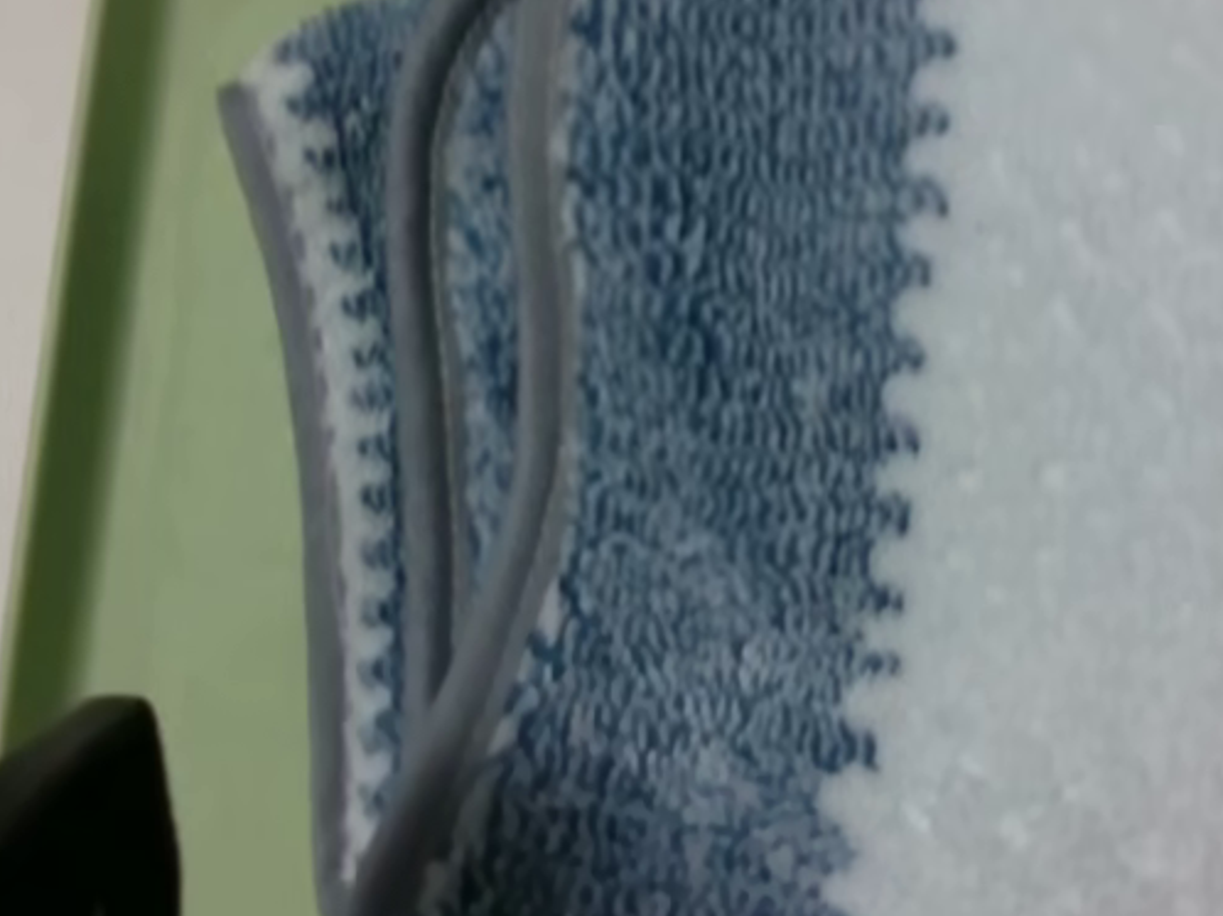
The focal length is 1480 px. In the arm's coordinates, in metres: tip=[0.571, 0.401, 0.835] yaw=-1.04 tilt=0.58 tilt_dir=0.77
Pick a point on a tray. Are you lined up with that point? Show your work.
Tray: pixel (155, 588)
Going straight down, the gripper lands at: (754, 771)
Gap right in the image ≈ -0.106 m
Gap up in the image ≈ 0.024 m
Image right, in the arm's axes = (cos(yaw), sin(yaw)) = (cos(-1.04), sin(-1.04)) = (0.506, -0.862)
Image up, in the arm's axes = (-sin(yaw), cos(yaw)) = (0.862, 0.506)
Move = gap right × image right + gap up × image up = -0.106 × (0.506, -0.862) + 0.024 × (0.862, 0.506) = (-0.033, 0.104) m
Target = tip + move = (0.571, 0.401) + (-0.033, 0.104) = (0.538, 0.505) m
Length of the move = √((-0.033)² + 0.104²) = 0.109 m
Lined up (within 0.02 m)? 0.109 ≥ 0.02, so no
